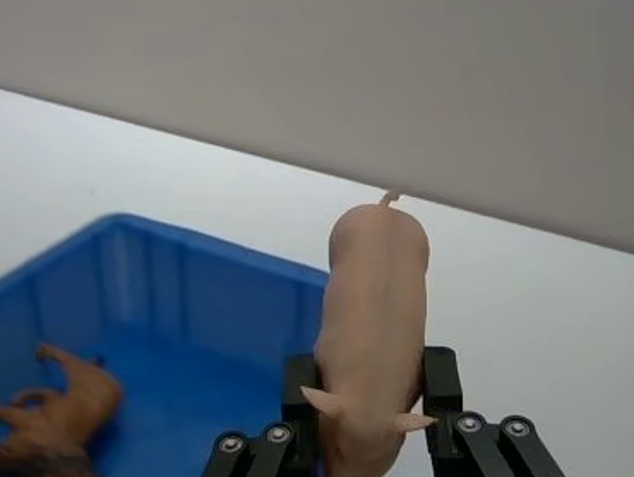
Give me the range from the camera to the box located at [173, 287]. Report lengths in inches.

roughly 15.6 inches

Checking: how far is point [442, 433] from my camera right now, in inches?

roughly 5.8 inches

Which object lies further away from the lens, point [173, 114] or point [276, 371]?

point [173, 114]

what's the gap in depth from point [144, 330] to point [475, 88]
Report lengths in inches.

roughly 5.2 inches

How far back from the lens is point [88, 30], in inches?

roughly 27.1 inches

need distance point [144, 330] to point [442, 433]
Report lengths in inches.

roughly 11.7 inches

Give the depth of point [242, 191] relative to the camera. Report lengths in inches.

roughly 23.3 inches

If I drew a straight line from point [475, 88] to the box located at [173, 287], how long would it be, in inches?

roughly 11.9 inches

